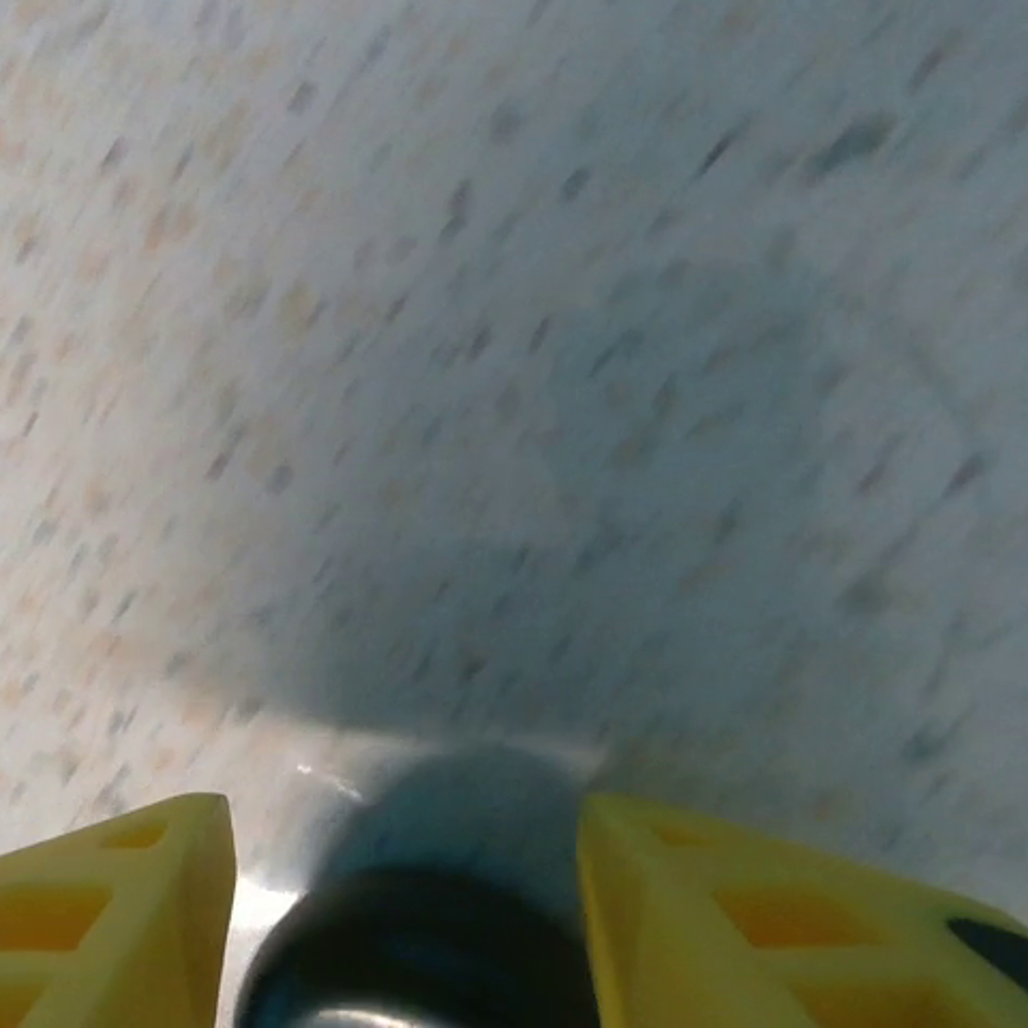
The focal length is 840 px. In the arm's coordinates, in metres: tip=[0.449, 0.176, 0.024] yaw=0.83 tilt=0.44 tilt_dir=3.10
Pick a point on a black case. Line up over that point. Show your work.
Black case: at (420, 943)
Going straight down, the gripper lands at: (430, 789)
Offset right in the picture ≈ 0.002 m
Offset up in the picture ≈ -0.012 m
Picture right, in the arm's axes = (cos(yaw), sin(yaw)) = (cos(0.83), sin(0.83)) = (0.675, 0.738)
Picture up, in the arm's axes = (-sin(yaw), cos(yaw)) = (-0.738, 0.675)
Move = offset right × picture right + offset up × picture up = 0.002 × (0.675, 0.738) + (-0.012) × (-0.738, 0.675) = (0.010, -0.007) m
New position = tip + move = (0.449, 0.176) + (0.010, -0.007) = (0.459, 0.169) m
Distance to move = √(0.010² + (-0.007)²) = 0.012 m
Lined up before the move (within 0.02 m)? 0.012 < 0.02, so yes
